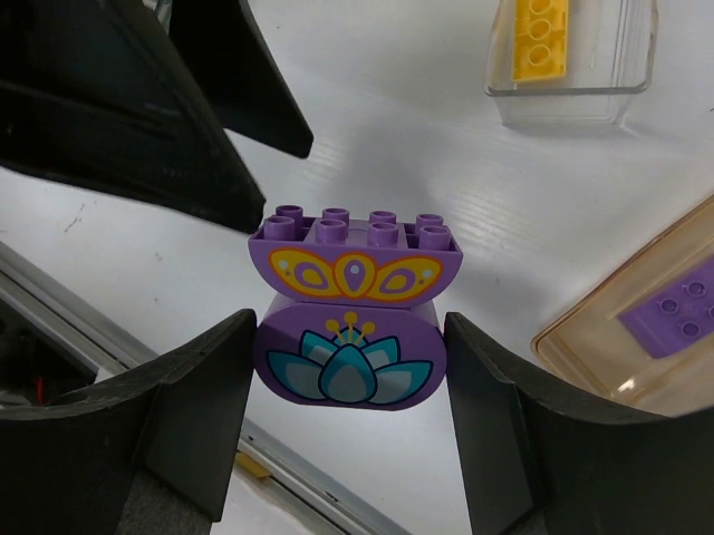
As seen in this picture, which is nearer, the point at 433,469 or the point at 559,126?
the point at 559,126

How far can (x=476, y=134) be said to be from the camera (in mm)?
304

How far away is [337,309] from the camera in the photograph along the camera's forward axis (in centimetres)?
13.5

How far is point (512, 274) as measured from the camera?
294 mm

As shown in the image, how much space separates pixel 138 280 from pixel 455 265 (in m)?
0.381

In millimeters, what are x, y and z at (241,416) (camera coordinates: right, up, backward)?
(-37, -45, -128)

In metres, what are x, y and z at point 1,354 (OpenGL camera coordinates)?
(-0.361, -0.090, -0.428)

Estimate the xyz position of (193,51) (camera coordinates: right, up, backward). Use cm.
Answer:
(-7.8, 9.6, -19.6)

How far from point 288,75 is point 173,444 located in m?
0.336

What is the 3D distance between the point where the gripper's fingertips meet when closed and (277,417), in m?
0.248

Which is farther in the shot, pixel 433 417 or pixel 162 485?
pixel 433 417

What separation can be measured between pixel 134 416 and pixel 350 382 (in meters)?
0.080

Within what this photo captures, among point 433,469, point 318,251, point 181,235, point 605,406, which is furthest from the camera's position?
point 181,235

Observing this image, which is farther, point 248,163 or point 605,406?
point 248,163

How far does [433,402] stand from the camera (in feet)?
1.028

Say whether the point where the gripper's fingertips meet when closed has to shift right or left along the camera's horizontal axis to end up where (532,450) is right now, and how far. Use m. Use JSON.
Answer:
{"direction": "right", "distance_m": 0.032}

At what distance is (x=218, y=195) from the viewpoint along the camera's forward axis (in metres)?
0.131

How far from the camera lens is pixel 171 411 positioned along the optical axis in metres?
0.084

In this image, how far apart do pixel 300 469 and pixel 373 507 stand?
66mm

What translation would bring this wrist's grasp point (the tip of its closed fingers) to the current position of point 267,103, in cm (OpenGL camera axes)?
(-4.1, 9.4, -5.4)

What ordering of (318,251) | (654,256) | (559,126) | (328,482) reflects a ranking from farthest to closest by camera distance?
(328,482) → (559,126) → (654,256) → (318,251)

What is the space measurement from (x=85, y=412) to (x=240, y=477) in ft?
1.150

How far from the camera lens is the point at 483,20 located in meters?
0.302

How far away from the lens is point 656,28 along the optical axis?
0.868 feet

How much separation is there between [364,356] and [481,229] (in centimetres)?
18.9

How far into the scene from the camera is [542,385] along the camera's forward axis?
0.084 m

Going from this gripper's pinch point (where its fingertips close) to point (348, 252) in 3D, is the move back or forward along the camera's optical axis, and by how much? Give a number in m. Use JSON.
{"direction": "back", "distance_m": 0.022}
